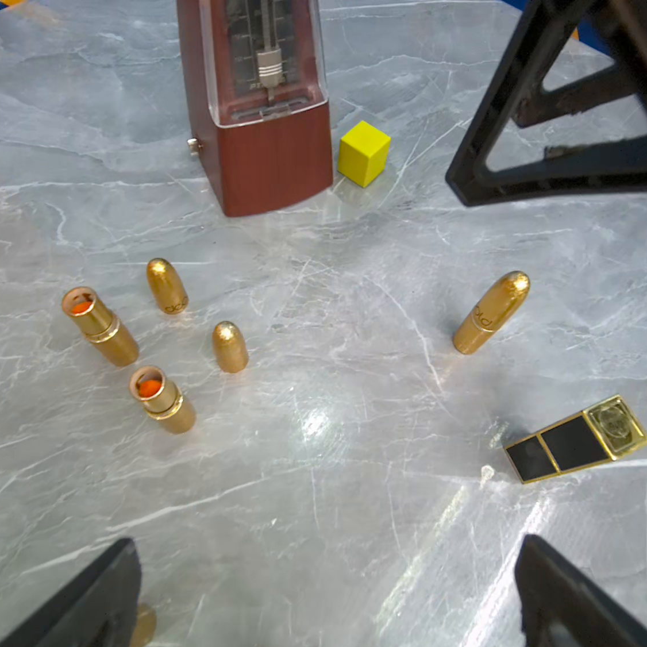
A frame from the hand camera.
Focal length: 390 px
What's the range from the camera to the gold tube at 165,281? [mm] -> 234 millimeters
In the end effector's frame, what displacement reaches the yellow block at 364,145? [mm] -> 25 millimeters right, 77 millimeters up and 267 millimeters forward
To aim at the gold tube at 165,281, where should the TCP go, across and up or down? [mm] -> 100 millimeters left and 10 millimeters up
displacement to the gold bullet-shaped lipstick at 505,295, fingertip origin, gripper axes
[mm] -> 95 millimeters right, 12 millimeters up and 134 millimeters forward
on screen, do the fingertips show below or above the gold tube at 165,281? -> below
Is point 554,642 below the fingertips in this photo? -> yes
